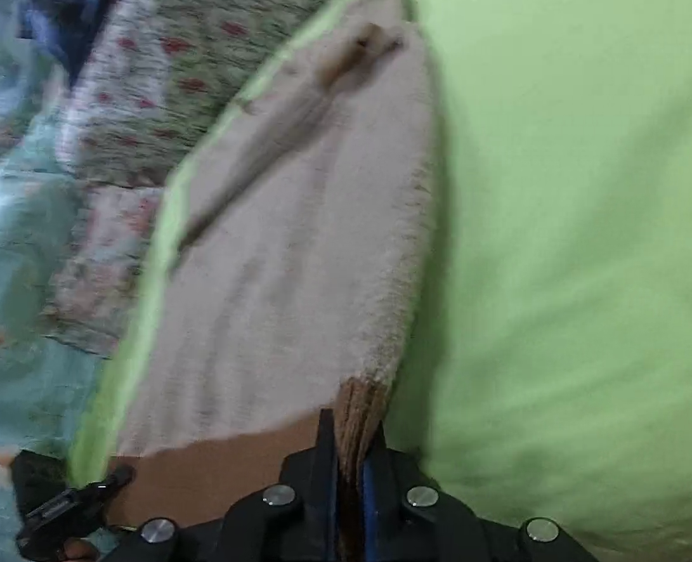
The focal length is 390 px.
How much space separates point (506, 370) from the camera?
0.131 meters

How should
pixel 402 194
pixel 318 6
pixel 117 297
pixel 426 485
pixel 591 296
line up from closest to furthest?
pixel 426 485 < pixel 591 296 < pixel 402 194 < pixel 318 6 < pixel 117 297

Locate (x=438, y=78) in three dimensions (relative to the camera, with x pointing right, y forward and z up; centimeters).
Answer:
(6.4, 24.1, 14.3)

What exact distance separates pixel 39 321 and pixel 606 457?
39.49 inches

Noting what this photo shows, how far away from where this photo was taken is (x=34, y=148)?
82.7cm

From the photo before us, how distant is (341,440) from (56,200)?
1.045 m

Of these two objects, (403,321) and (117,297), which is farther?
(117,297)

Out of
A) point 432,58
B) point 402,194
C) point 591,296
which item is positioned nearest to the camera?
point 591,296

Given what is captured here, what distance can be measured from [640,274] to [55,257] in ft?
3.437

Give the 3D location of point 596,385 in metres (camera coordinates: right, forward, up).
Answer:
(0.082, 0.105, -0.032)

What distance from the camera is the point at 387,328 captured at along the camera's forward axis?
142 mm

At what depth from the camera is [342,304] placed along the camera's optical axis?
0.210 metres

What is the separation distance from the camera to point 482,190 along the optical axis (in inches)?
6.95

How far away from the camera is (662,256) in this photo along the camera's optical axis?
0.104 metres

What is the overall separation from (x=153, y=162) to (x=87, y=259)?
28.0 cm

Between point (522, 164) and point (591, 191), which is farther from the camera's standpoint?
point (522, 164)

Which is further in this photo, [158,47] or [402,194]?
[158,47]

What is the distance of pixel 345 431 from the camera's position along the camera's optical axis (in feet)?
0.339

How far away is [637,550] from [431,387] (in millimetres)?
104

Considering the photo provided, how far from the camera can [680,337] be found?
0.294 ft

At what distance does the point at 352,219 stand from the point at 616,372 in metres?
0.174

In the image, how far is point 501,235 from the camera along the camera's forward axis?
6.21 inches

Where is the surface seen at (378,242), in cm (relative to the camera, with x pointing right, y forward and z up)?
(1.7, 20.5, 2.0)
